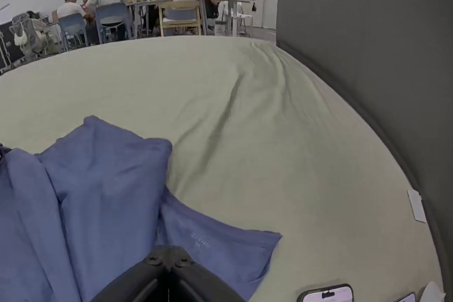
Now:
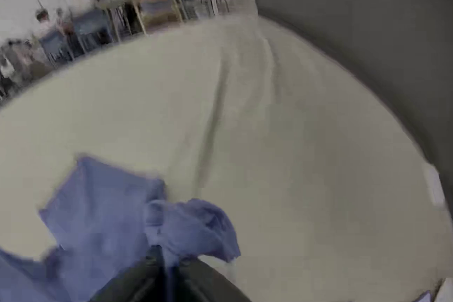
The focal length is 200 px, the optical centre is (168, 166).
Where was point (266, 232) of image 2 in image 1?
[266, 213]
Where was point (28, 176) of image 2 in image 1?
[27, 131]
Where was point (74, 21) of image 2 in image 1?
[98, 9]
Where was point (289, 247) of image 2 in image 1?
[286, 230]
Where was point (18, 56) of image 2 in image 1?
[34, 29]
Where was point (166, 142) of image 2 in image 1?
[178, 122]
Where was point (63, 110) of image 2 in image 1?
[74, 81]
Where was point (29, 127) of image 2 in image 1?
[36, 90]
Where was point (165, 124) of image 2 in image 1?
[178, 109]
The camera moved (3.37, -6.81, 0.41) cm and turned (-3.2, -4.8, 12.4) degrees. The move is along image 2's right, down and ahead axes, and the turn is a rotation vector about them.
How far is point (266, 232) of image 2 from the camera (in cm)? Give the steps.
In image 1: (266, 213)
Lens distortion: too large to triangulate
Estimated depth ~ 23.2 cm
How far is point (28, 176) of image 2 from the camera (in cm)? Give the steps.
In image 1: (27, 131)
Lens distortion: too large to triangulate
Estimated depth ~ 46.8 cm
